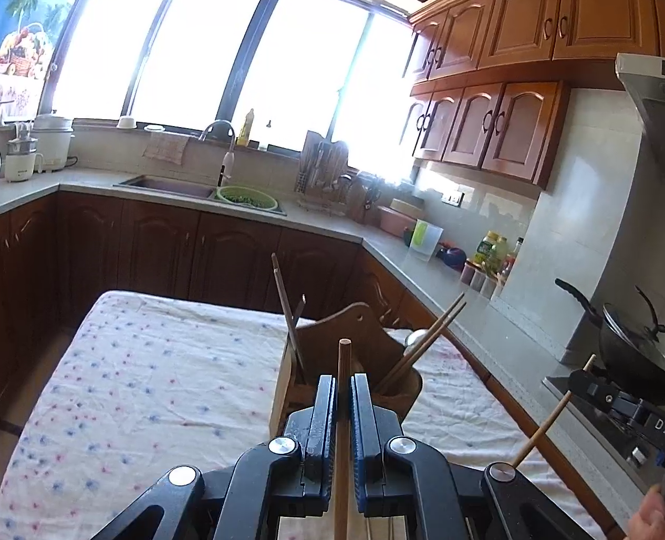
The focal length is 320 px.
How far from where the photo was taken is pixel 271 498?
58 millimetres

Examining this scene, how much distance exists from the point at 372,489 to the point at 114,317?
1.837 ft

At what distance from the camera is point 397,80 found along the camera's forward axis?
1.791 m

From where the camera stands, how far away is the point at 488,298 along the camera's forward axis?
1.130 metres

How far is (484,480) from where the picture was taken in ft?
0.188

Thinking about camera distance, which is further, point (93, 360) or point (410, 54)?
point (410, 54)

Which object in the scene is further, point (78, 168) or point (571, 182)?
point (78, 168)

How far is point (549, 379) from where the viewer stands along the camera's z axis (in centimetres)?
57.5

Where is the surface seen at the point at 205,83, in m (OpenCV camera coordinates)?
(-0.775, -1.167, 1.654)

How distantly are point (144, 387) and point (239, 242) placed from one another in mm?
1018

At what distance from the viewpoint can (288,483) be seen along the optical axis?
63 mm

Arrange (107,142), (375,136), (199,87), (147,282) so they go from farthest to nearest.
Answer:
1. (375,136)
2. (199,87)
3. (107,142)
4. (147,282)

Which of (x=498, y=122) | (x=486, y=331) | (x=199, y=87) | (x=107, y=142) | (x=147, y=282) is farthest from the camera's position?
(x=199, y=87)

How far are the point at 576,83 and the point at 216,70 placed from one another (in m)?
1.872

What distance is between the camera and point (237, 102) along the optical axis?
5.699ft

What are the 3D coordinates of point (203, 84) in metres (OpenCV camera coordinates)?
(-0.788, -1.161, 1.653)

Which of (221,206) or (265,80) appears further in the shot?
(265,80)

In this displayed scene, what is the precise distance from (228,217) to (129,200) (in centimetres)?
44.0

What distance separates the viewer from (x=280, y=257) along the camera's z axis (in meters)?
1.396

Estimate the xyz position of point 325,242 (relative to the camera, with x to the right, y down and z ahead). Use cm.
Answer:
(-2.9, -11.9, 142.2)

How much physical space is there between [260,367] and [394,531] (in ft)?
1.021

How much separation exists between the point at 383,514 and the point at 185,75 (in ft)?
7.227

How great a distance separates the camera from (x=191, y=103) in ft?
5.508
